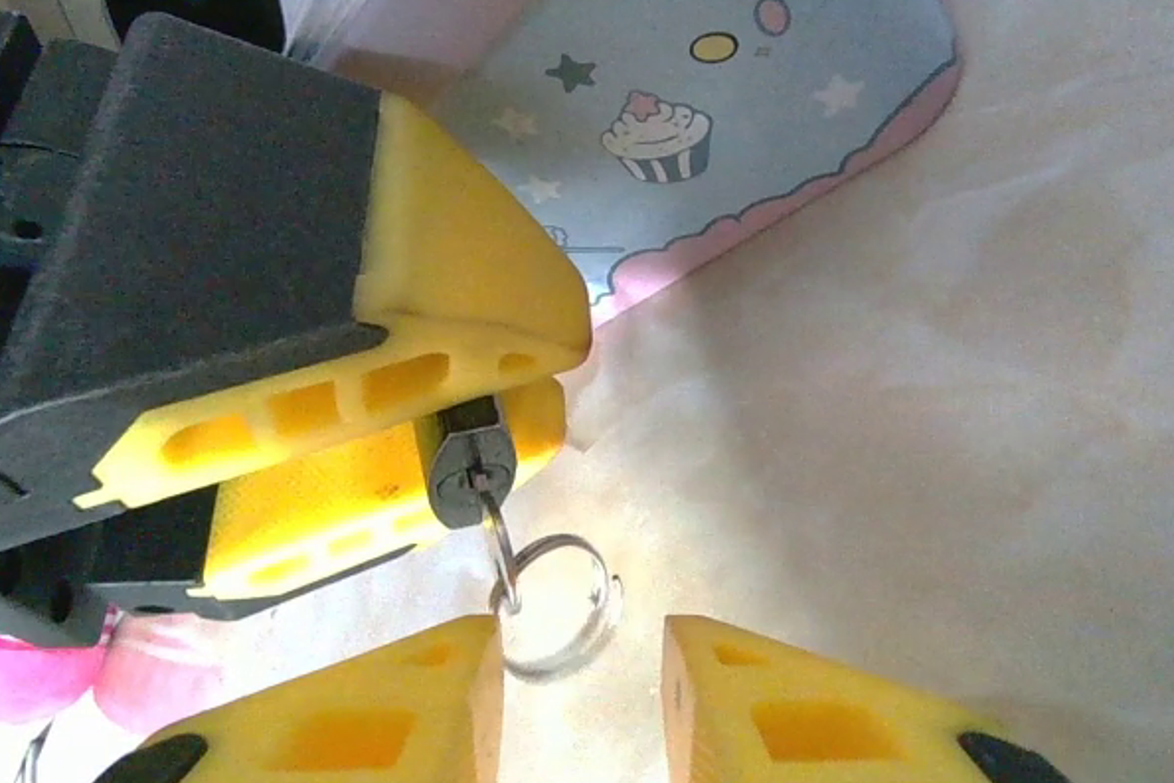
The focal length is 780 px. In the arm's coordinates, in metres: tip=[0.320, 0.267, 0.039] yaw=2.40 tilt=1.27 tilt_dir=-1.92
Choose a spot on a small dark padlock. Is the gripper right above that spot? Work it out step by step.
Small dark padlock: pixel (471, 469)
Where the gripper would land: (745, 691)
Offset right in the picture ≈ -0.012 m
Offset up in the picture ≈ 0.026 m
Picture right, in the arm's axes = (cos(yaw), sin(yaw)) = (cos(2.40), sin(2.40)) = (-0.737, 0.675)
Picture up, in the arm's axes = (-sin(yaw), cos(yaw)) = (-0.675, -0.737)
Move = offset right · picture right + offset up · picture up = -0.012 · (-0.737, 0.675) + 0.026 · (-0.675, -0.737) = (-0.009, -0.027) m
Goal = tip + move = (0.320, 0.267) + (-0.009, -0.027) = (0.311, 0.240) m
Length of the move = √((-0.009)² + (-0.027)²) = 0.028 m
Lined up (within 0.02 m)? 0.028 ≥ 0.02, so no
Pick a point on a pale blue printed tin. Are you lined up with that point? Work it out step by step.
Pale blue printed tin: pixel (740, 78)
Where the gripper would land: (745, 691)
Offset right in the picture ≈ 0.040 m
Offset up in the picture ≈ 0.068 m
Picture right, in the arm's axes = (cos(yaw), sin(yaw)) = (cos(2.40), sin(2.40)) = (-0.737, 0.675)
Picture up, in the arm's axes = (-sin(yaw), cos(yaw)) = (-0.675, -0.737)
Move = offset right · picture right + offset up · picture up = 0.040 · (-0.737, 0.675) + 0.068 · (-0.675, -0.737) = (-0.075, -0.023) m
Goal = tip + move = (0.320, 0.267) + (-0.075, -0.023) = (0.245, 0.244) m
Length of the move = √((-0.075)² + (-0.023)²) = 0.078 m
Lined up (within 0.02 m)? 0.078 ≥ 0.02, so no
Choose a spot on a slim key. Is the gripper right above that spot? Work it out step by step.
Slim key: pixel (493, 522)
Where the gripper would land: (745, 691)
Offset right in the picture ≈ -0.020 m
Offset up in the picture ≈ 0.023 m
Picture right, in the arm's axes = (cos(yaw), sin(yaw)) = (cos(2.40), sin(2.40)) = (-0.737, 0.675)
Picture up, in the arm's axes = (-sin(yaw), cos(yaw)) = (-0.675, -0.737)
Move = offset right · picture right + offset up · picture up = -0.020 · (-0.737, 0.675) + 0.023 · (-0.675, -0.737) = (-0.001, -0.030) m
Goal = tip + move = (0.320, 0.267) + (-0.001, -0.030) = (0.319, 0.237) m
Length of the move = √((-0.001)² + (-0.030)²) = 0.030 m
Lined up (within 0.02 m)? 0.030 ≥ 0.02, so no
